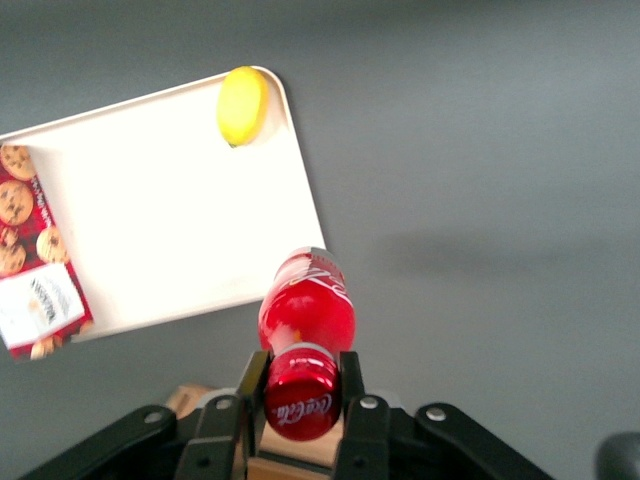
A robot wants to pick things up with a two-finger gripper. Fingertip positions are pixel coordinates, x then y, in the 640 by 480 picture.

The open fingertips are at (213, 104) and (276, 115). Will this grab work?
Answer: Yes

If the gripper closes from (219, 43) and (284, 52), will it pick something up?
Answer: No

